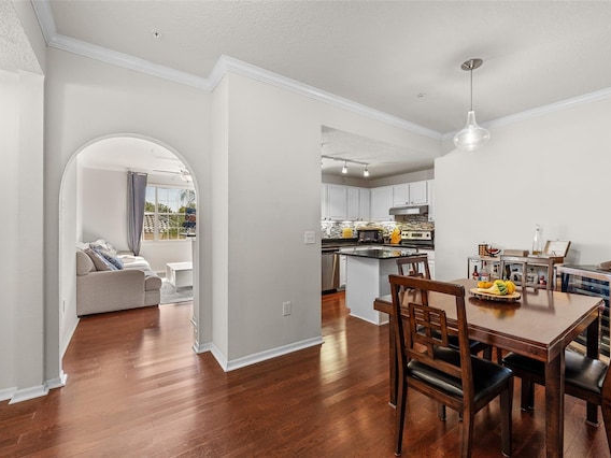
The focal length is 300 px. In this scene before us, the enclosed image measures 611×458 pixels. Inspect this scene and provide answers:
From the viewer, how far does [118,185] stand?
7251 millimetres

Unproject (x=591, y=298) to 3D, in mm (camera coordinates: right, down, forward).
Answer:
(1969, 477, 2015)

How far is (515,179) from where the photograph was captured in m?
3.80

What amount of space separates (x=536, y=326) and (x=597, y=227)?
2629 mm

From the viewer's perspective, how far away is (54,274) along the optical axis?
7.99 feet

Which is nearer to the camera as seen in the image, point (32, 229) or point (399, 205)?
point (32, 229)

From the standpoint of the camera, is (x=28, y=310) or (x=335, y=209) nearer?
(x=28, y=310)

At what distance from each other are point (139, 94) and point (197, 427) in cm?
270

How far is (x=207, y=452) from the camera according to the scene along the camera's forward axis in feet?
5.67

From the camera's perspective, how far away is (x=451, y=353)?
1794 mm

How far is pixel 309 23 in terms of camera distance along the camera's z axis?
85.7 inches

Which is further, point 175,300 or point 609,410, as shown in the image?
point 175,300

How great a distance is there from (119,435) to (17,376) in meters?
1.04

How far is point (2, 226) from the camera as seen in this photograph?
88.1 inches

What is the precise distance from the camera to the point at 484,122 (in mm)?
4070

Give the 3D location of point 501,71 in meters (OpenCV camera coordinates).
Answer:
(1.82, -1.46, 2.74)

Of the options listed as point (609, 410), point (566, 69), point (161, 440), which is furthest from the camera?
point (566, 69)

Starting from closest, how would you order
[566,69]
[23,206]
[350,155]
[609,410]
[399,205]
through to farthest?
[609,410] → [23,206] → [566,69] → [350,155] → [399,205]

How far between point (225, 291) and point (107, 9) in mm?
2226

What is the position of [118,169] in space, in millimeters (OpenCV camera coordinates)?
(-4283, -1376, 7159)

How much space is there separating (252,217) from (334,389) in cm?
160

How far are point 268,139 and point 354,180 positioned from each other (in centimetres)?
462

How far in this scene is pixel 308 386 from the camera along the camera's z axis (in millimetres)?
2391
